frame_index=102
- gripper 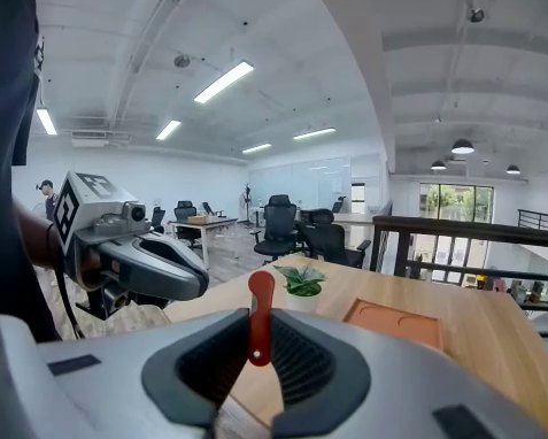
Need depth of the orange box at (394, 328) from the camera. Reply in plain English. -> The photo places the orange box at (394, 328) at a depth of 0.34 metres.
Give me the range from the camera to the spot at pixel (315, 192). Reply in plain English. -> From the lens, the spot at pixel (315, 192) is about 5.70 metres away.
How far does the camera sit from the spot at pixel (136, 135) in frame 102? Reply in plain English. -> From where the picture was taken, the spot at pixel (136, 135) in frame 102 is about 3.78 metres away.
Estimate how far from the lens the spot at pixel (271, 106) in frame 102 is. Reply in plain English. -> The distance from the camera to the spot at pixel (271, 106) in frame 102 is 4.33 metres.
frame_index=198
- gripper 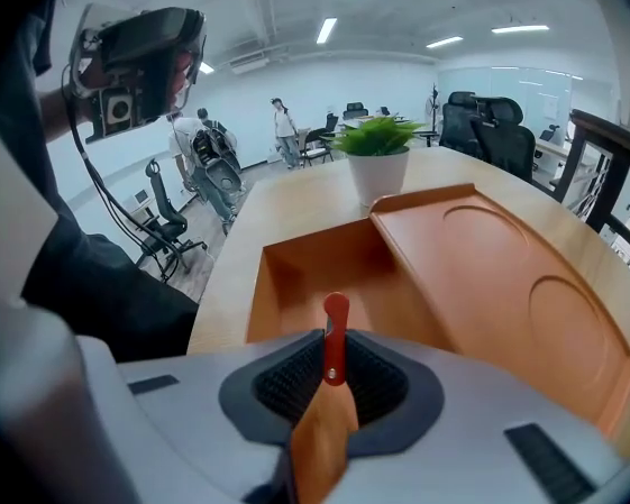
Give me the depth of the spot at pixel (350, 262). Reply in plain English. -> In this image, the depth of the spot at pixel (350, 262) is roughly 0.21 metres.
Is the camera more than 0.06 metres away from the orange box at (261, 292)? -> Yes
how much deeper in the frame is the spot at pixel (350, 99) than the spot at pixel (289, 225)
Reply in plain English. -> Seen from the camera, the spot at pixel (350, 99) lies further off than the spot at pixel (289, 225) by about 3.40 metres.
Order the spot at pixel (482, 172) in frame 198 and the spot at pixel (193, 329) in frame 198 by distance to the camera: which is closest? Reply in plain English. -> Between the spot at pixel (193, 329) in frame 198 and the spot at pixel (482, 172) in frame 198, the nearer to the camera turns out to be the spot at pixel (193, 329) in frame 198.
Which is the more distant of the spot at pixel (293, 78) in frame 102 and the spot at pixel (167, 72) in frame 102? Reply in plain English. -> Looking at the spot at pixel (293, 78) in frame 102 and the spot at pixel (167, 72) in frame 102, the one further back is the spot at pixel (293, 78) in frame 102.
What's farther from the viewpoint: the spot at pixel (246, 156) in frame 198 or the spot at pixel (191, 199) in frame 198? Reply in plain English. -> Between the spot at pixel (191, 199) in frame 198 and the spot at pixel (246, 156) in frame 198, the one that lies farther from the camera is the spot at pixel (246, 156) in frame 198.
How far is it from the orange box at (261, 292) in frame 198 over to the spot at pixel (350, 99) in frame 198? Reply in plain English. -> The real-world distance between the orange box at (261, 292) in frame 198 and the spot at pixel (350, 99) in frame 198 is approximately 5.76 metres.
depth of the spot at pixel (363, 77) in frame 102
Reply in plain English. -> The spot at pixel (363, 77) in frame 102 sits 1.21 metres from the camera.
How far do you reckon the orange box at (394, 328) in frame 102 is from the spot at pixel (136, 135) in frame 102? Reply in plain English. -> The distance from the orange box at (394, 328) in frame 102 to the spot at pixel (136, 135) in frame 102 is 6.06 metres.
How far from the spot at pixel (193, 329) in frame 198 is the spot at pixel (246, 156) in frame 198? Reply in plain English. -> In the real scene, the spot at pixel (246, 156) in frame 198 and the spot at pixel (193, 329) in frame 198 are separated by 5.28 metres, point to point.
